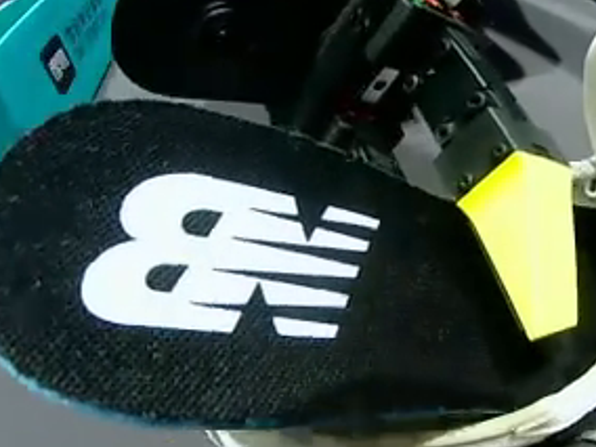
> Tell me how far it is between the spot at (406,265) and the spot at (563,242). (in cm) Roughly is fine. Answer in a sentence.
The straight-line distance between the spot at (406,265) and the spot at (563,242) is 4 centimetres.
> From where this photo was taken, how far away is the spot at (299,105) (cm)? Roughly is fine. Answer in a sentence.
From the viewpoint of this photo, the spot at (299,105) is 15 centimetres away.
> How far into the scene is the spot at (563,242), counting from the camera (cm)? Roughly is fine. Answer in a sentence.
In this image, the depth of the spot at (563,242) is roughly 8 centimetres.
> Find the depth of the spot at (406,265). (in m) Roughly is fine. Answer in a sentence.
The depth of the spot at (406,265) is 0.08 metres.
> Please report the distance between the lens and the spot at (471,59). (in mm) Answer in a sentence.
In camera coordinates, the spot at (471,59) has a depth of 105 millimetres.
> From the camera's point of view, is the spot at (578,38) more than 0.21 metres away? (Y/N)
Y
